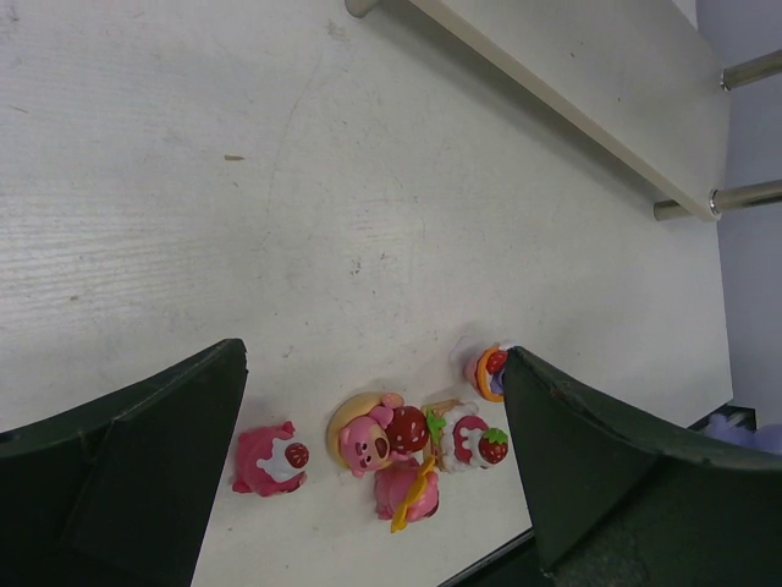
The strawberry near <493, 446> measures 2cm across.
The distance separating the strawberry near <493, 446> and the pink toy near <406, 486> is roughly 7cm.
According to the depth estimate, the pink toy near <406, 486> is 32cm from the camera.
